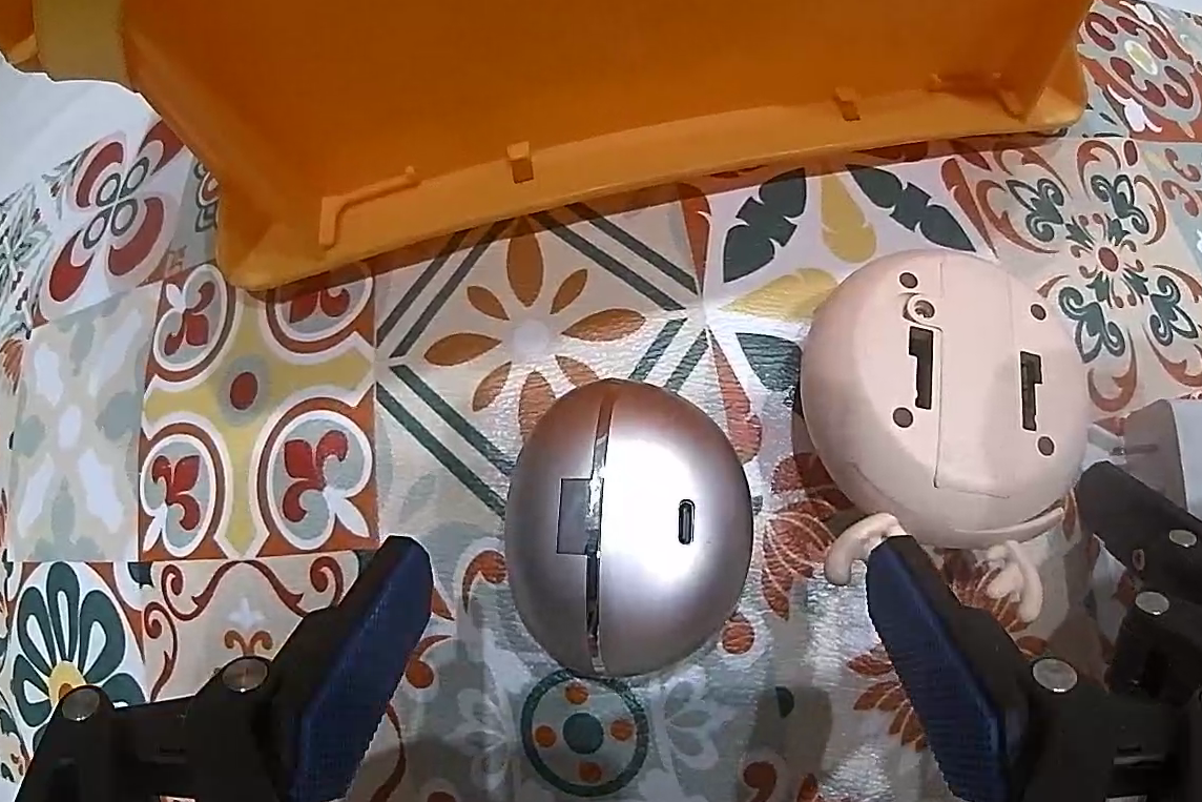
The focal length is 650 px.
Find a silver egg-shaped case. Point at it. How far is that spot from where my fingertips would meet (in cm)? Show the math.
Where the fingertips would meet: pixel (648, 542), depth ≈ 13.1 cm
Silver egg-shaped case: pixel (627, 526), depth ≈ 12.2 cm
Ahead = object depth - fingertip depth = 12.2 - 13.1 = -0.9 cm
Right of the fingertips ≈ -0.4 cm
Down from the fingertips ≈ -0.6 cm
Distance = √(ahead² + right² + down²) = √((-0.9)² + (-0.4)² + (-0.6)²) = 1.2 cm
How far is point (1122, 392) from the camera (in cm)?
15.6
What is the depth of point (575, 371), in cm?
16.5
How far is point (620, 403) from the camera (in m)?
0.13
